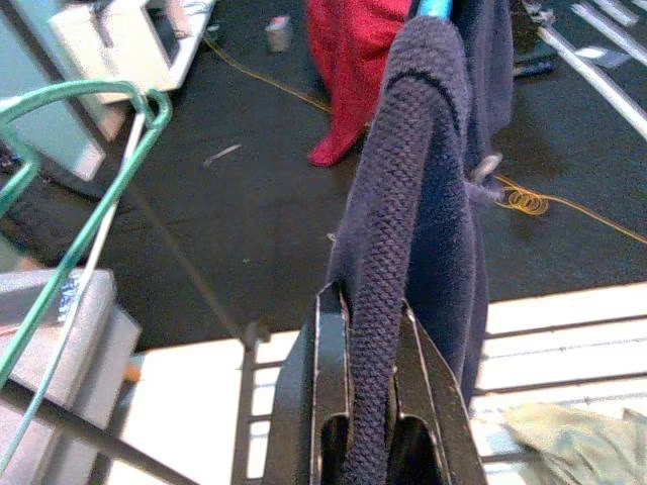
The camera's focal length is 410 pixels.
- distance camera to the surface at (460, 233): 96 millimetres.
- the surface at (418, 169) distance from lens: 70 millimetres.
- camera range to the surface at (558, 223): 1055 millimetres.
- the surface at (564, 387) z-depth: 799 millimetres.
